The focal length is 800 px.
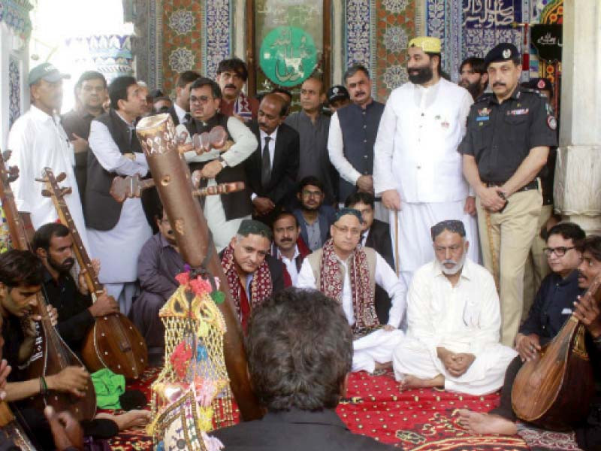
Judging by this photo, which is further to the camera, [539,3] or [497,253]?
[539,3]

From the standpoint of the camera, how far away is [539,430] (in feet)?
12.4

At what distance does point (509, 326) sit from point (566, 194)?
0.93 m

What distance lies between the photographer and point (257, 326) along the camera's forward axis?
183 centimetres

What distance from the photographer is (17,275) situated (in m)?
3.50

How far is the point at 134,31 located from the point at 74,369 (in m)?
4.46

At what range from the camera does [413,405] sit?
4.24 m

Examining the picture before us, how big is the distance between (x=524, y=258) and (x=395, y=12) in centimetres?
532

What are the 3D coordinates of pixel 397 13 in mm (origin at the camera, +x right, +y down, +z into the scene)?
(1156, -2512, 9555)

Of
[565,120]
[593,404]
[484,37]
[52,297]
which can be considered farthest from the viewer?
[484,37]

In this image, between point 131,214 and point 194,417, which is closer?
point 194,417

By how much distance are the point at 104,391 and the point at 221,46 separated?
20.3 feet

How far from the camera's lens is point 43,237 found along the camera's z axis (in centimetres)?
445

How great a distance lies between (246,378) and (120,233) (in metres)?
3.23

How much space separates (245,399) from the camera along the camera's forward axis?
2410 millimetres

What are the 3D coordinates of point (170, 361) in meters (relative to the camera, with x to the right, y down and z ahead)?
(-0.37, 0.39, 2.30)

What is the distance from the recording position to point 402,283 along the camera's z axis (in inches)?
209

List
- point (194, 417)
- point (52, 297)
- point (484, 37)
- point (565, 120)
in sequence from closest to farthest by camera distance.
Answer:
point (194, 417)
point (52, 297)
point (565, 120)
point (484, 37)

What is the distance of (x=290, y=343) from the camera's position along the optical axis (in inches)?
69.9

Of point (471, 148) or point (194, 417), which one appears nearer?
point (194, 417)

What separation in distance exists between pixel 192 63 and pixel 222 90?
330 cm

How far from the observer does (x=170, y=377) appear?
2316 millimetres

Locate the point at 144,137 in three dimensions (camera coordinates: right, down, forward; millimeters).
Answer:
(-410, -230, 2113)
